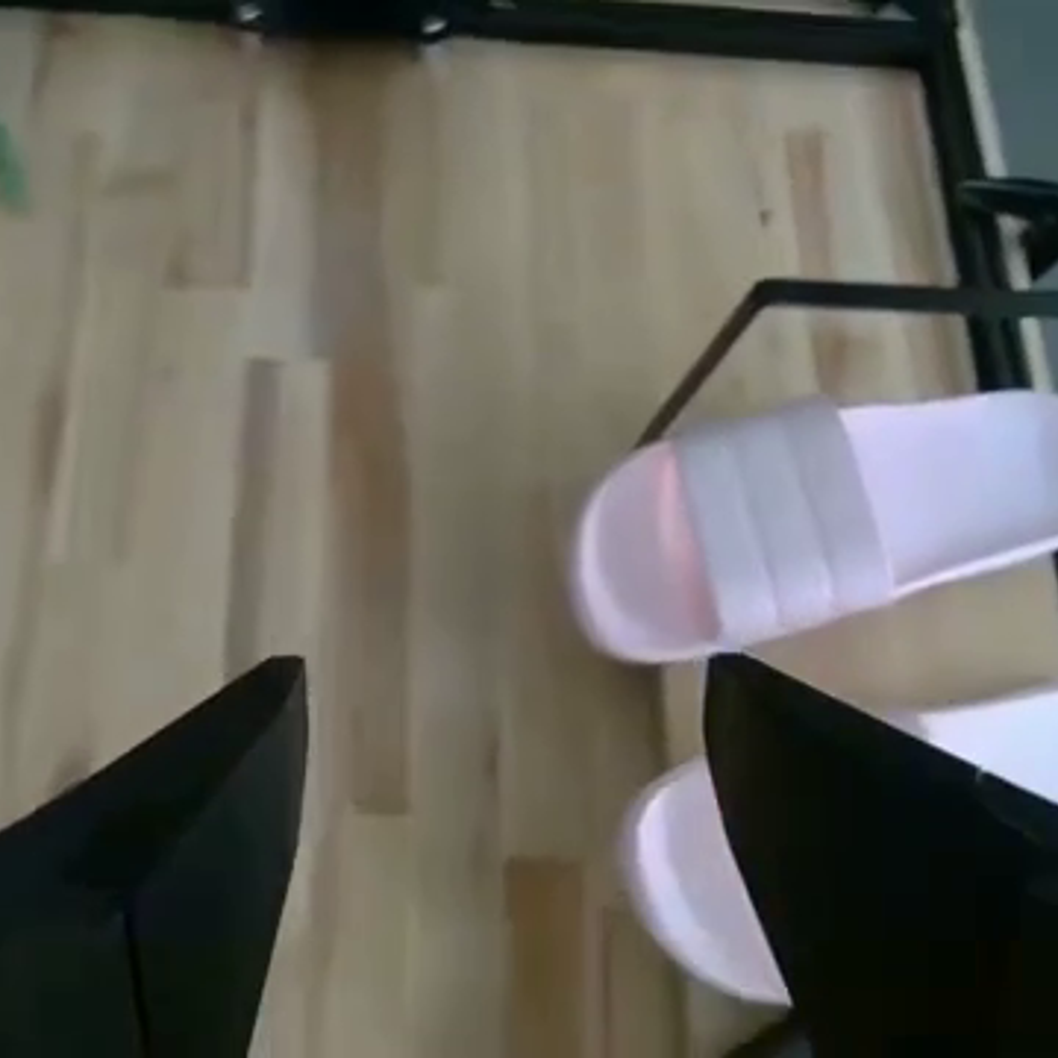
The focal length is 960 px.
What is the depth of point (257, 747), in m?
0.082
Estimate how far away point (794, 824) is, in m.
0.086
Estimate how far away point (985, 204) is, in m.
0.546
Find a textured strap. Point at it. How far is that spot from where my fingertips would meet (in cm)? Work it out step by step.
Where the fingertips would meet: at (523, 694), depth ≈ 10.9 cm
Textured strap: at (780, 509), depth ≈ 39.8 cm
Ahead = object depth - fingertip depth = 39.8 - 10.9 = 28.9 cm
Right of the fingertips ≈ 13.5 cm
Down from the fingertips ≈ -2.7 cm
Distance = sqrt(ahead^2 + right^2 + down^2) = sqrt(28.9^2 + 13.5^2 + (-2.7)^2) = 32.0 cm
